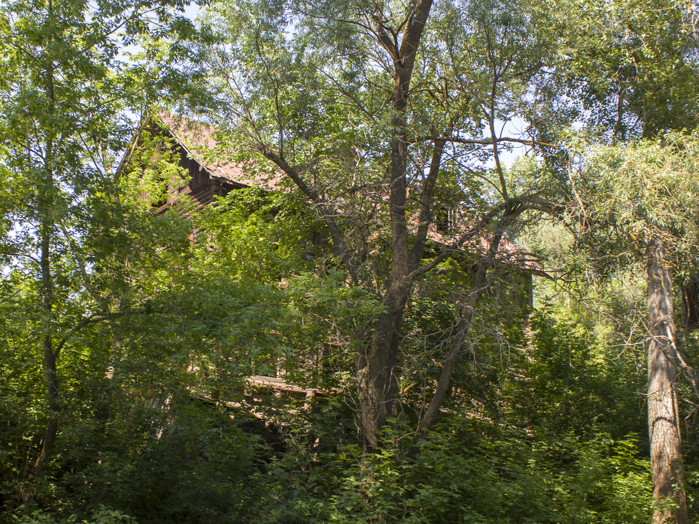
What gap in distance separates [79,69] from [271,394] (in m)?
7.14

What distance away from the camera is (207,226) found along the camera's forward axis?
45.7ft

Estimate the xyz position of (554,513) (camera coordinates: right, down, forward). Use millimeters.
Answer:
(3378, 4199, 11325)

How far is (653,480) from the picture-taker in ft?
38.4

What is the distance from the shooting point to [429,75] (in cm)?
1392

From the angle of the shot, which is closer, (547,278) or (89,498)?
(89,498)

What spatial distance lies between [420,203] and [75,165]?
6.91m

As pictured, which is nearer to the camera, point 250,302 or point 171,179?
point 250,302

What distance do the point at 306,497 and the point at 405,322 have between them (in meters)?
5.29

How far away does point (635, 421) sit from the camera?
633 inches

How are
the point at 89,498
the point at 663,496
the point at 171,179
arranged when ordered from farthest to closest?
the point at 171,179 > the point at 663,496 > the point at 89,498

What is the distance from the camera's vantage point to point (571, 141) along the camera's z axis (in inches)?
483

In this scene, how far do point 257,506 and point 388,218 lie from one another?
630 cm

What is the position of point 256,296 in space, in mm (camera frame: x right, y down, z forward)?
(-1564, 568, 10784)

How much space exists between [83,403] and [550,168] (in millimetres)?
9402

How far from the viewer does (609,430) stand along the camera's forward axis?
1561 centimetres

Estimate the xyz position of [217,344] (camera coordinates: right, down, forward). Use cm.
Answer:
(-203, 126, 986)

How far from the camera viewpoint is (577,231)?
40.6ft

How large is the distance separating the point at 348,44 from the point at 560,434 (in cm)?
1011

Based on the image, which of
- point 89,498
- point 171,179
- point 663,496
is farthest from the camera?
point 171,179

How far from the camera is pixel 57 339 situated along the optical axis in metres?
9.58

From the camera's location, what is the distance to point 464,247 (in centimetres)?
1358

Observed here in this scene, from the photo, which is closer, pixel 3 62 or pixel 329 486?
pixel 3 62
